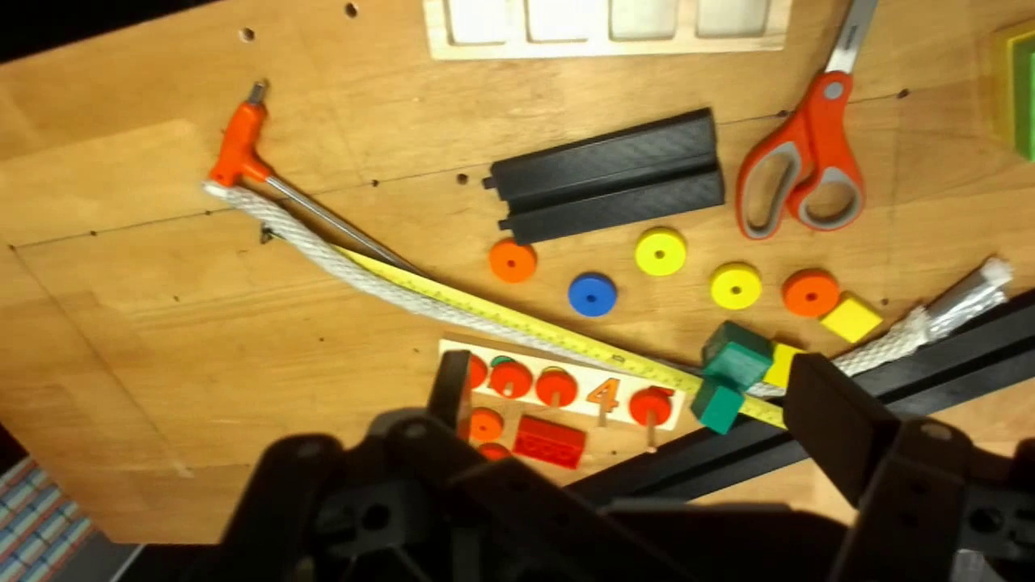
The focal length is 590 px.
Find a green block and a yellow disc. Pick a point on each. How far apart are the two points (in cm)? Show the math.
Green block: at (738, 350), depth ≈ 45.2 cm
Yellow disc: at (663, 245), depth ≈ 43.6 cm
Difference in the image plane ≈ 10.0 cm
Depth difference = 45.2 - 43.6 = 1.6 cm
Total distance = √(difference in the image plane² + depth difference²) = √(10.0² + 1.6²) = 10.1 cm
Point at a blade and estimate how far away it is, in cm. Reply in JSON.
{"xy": [860, 29], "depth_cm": 34.1}
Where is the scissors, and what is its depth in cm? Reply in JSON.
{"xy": [810, 142], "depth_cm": 38.0}
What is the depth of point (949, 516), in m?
0.085
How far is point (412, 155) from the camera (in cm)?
44.2
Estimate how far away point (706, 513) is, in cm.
9.5
